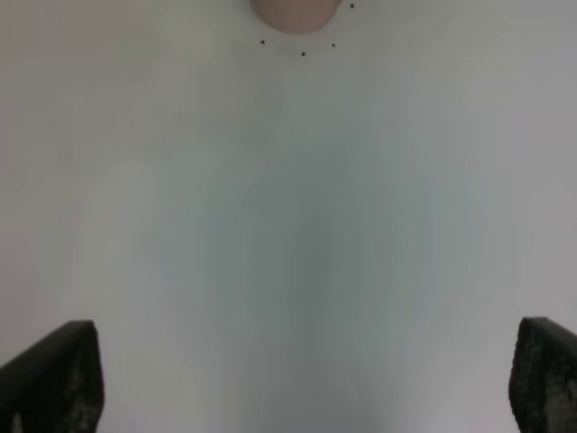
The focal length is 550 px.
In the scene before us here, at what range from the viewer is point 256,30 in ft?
1.270

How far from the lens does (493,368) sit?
0.354 meters

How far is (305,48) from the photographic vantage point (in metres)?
0.384

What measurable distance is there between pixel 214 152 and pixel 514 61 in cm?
21.3

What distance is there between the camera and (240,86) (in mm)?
382

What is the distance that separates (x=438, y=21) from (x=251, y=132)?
5.91 inches

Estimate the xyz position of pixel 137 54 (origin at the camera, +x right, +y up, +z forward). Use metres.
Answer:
(-0.107, 0.114, 0.388)

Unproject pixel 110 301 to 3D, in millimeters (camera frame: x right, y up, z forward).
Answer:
(-120, -56, 368)

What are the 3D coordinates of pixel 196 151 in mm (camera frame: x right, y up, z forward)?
(-65, 46, 377)

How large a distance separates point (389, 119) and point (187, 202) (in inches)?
5.85

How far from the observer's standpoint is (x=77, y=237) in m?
0.374

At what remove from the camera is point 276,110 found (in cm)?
37.9

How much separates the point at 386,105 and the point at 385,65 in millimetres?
29

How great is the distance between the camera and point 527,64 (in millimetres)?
376

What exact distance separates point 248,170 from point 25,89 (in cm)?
16.7

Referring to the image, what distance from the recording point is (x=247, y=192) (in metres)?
0.373

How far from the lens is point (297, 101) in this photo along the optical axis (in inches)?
14.93

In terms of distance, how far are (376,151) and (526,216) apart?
0.350 ft
